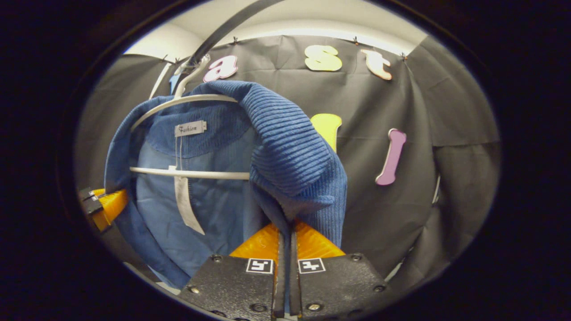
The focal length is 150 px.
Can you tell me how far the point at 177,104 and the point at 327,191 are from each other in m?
0.211

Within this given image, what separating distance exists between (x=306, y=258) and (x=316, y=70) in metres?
0.788

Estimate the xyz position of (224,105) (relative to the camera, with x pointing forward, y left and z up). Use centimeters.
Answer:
(13.2, 6.7, 7.2)

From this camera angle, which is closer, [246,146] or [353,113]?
[246,146]

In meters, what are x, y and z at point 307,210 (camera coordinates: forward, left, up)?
(0.119, -0.018, -0.046)

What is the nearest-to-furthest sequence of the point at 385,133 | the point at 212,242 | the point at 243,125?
the point at 243,125, the point at 212,242, the point at 385,133

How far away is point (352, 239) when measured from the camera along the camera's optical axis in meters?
0.572

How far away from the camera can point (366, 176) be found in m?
0.534

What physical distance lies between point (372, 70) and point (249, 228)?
0.906m

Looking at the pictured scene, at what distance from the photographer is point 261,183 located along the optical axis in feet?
0.349

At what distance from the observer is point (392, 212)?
1.788 feet

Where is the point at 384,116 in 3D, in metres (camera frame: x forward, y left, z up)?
(0.518, -0.458, 0.255)

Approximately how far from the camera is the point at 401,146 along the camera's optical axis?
511mm

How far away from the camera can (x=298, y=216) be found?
129 millimetres

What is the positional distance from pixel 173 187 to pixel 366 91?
0.787 metres

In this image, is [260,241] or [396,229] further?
[396,229]

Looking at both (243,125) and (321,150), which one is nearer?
(321,150)

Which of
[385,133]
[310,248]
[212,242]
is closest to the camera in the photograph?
[310,248]

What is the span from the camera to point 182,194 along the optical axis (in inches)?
5.67

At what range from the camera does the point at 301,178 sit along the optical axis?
0.315 feet

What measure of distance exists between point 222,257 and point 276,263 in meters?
0.034

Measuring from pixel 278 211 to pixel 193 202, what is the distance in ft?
0.383

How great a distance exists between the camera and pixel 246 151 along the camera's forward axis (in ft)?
0.472
